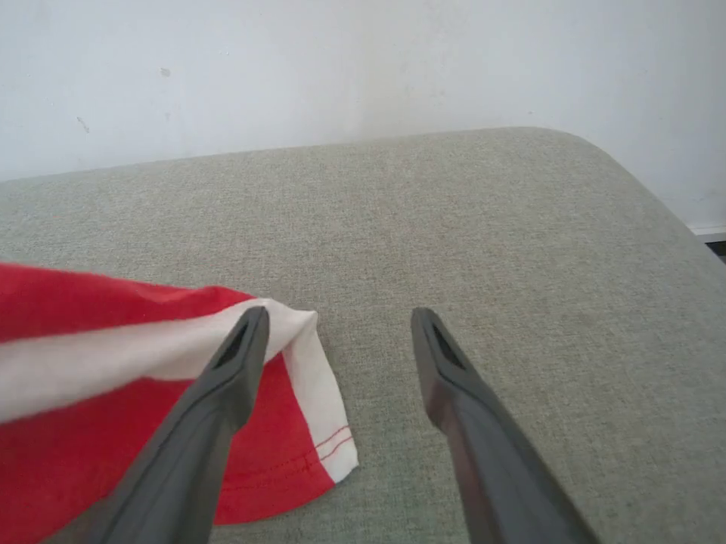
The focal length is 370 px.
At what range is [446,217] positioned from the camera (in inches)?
10.42

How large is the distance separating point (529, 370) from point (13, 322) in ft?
0.745

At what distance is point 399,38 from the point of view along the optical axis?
39.6 centimetres

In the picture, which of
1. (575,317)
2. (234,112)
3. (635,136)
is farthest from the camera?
(635,136)

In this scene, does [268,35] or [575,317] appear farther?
[268,35]

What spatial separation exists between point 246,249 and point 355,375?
0.115 metres

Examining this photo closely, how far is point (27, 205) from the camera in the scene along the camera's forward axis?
29.6 cm

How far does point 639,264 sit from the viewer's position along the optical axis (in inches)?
9.34

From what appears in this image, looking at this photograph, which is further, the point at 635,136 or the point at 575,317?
the point at 635,136

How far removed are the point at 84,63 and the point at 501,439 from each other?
0.519 metres

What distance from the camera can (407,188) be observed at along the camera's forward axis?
0.291m

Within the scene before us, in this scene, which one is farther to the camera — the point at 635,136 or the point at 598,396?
the point at 635,136

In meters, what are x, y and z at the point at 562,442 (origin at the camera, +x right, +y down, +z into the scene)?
(0.085, 0.073, 0.162)

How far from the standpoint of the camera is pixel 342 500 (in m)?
0.146

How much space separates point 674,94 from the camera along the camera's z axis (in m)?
0.469

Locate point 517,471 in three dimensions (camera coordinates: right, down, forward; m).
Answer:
(0.026, 0.034, 0.064)

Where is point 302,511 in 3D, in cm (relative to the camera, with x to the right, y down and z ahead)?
(-2.4, 9.4, 14.3)

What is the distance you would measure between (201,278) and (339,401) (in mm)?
116

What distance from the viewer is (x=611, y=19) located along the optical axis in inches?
15.71

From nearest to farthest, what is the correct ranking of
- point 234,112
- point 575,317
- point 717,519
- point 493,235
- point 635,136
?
1. point 717,519
2. point 575,317
3. point 493,235
4. point 234,112
5. point 635,136

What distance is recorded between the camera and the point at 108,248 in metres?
0.245

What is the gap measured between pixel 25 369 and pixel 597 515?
229 mm

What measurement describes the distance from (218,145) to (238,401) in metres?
0.457
